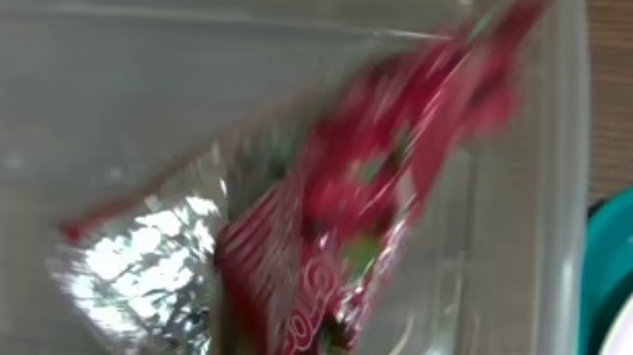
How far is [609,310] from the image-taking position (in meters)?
0.268

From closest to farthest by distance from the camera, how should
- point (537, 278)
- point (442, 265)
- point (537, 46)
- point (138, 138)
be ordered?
point (537, 278) < point (537, 46) < point (442, 265) < point (138, 138)

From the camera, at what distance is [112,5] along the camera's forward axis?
323mm

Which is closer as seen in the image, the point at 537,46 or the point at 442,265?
the point at 537,46

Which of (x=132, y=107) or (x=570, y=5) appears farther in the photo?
(x=132, y=107)

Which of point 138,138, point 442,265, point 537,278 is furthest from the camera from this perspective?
point 138,138

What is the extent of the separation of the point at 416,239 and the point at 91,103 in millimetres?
164

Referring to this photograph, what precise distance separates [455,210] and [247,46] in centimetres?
12.2

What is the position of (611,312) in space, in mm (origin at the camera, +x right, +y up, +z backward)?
(111, -52, -268)

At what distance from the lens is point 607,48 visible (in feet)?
1.004

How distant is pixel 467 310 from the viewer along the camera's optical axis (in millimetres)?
265

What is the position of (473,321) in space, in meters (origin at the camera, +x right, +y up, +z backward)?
(0.057, -0.053, -0.255)

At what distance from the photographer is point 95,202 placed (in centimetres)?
29.9

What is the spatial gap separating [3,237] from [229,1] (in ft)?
0.501

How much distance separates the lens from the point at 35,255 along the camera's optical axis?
0.960 ft

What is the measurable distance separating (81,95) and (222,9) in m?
0.081

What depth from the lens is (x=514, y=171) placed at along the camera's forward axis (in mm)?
213

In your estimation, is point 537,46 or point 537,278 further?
point 537,46

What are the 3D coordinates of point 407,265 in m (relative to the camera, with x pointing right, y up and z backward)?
(0.037, -0.036, -0.282)

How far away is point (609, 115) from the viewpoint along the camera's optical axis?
297 millimetres

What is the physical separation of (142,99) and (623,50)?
0.217 m

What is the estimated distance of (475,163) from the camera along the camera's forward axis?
0.926 feet

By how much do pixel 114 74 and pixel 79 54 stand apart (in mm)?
23
